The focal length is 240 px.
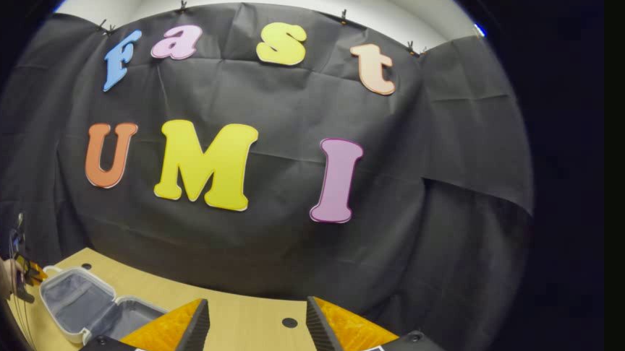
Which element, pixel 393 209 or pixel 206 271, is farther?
pixel 393 209

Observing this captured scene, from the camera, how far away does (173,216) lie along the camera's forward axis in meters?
0.706

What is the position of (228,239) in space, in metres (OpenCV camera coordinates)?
(-0.279, 0.240, 0.733)

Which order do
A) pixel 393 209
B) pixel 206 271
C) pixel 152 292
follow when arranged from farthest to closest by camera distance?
pixel 393 209 → pixel 206 271 → pixel 152 292

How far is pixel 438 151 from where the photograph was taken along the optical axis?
0.932 m

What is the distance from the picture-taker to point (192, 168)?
2.374ft

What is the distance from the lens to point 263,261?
2.505 feet

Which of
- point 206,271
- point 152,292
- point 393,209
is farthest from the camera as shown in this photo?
point 393,209

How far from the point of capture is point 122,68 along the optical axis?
2.252 feet

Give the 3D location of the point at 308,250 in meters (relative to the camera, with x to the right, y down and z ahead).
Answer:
(-0.007, 0.293, 0.797)

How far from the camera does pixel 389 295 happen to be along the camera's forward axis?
90.5cm

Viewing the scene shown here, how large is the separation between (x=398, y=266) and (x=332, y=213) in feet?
1.435

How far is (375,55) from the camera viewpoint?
2.892 feet

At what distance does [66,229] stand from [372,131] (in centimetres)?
139.4

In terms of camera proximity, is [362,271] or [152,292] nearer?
[152,292]

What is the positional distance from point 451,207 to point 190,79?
1.136m

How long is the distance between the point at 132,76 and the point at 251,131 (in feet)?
1.972

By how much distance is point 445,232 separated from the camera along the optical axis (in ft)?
2.806

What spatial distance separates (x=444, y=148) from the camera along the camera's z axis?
90.4 cm

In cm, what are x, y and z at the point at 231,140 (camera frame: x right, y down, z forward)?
(-25.6, -13.8, 74.4)

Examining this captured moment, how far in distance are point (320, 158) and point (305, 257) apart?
1.285ft

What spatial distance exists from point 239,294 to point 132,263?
475 millimetres
